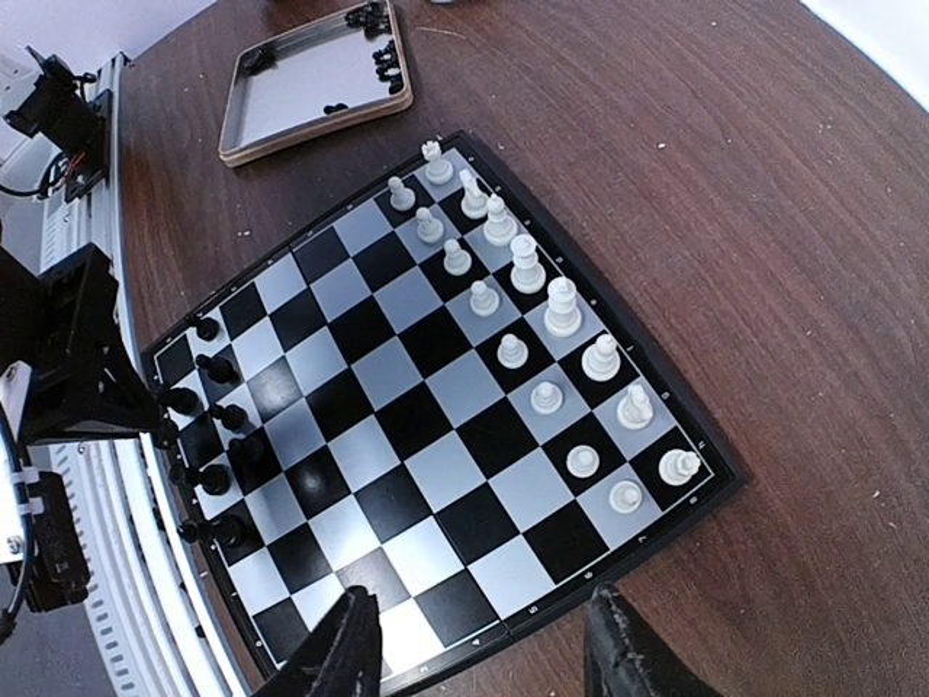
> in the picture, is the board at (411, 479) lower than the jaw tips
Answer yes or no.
no
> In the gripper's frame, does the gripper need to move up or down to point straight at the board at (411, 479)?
down
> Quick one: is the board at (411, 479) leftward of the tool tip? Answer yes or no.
yes
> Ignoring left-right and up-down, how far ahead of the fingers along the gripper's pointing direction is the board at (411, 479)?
5.3 inches
